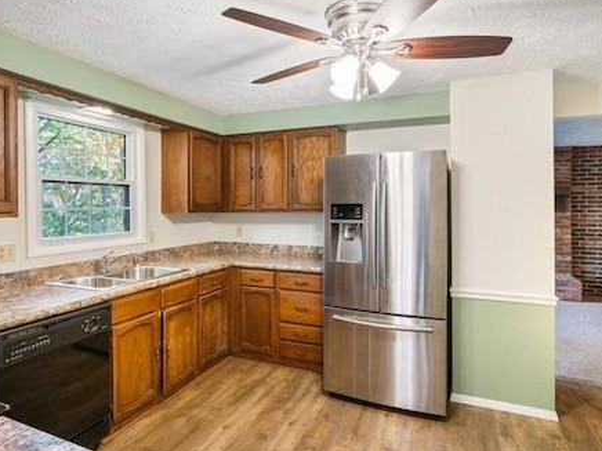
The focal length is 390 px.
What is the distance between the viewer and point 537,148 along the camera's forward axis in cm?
272

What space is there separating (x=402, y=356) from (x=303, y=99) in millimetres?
2186

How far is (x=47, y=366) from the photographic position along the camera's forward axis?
191 cm

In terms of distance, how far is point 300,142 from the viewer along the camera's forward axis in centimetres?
360

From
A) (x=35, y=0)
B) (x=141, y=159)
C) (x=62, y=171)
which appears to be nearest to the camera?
(x=35, y=0)

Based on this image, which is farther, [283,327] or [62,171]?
[283,327]

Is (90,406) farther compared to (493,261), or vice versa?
(493,261)

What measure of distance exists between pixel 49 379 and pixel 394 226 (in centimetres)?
220

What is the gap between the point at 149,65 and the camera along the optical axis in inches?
97.8

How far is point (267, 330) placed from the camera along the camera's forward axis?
11.4 ft

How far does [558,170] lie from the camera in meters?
6.13

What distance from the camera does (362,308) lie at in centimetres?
284

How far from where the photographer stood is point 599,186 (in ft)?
20.3

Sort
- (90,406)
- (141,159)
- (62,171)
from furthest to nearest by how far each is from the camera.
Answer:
1. (141,159)
2. (62,171)
3. (90,406)

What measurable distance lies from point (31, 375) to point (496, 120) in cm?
322

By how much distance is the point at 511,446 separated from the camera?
2421 millimetres

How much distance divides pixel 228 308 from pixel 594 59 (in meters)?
3.26

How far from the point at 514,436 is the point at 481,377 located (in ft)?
1.46

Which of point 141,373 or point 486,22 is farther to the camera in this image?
point 141,373

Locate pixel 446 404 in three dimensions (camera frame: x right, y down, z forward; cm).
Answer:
(96, 119, 270)

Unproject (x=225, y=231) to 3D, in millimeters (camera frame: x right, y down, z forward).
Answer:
(-854, 54, 4289)

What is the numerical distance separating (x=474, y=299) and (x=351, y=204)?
3.68 ft

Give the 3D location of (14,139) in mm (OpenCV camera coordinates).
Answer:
(-1570, -469, 2014)
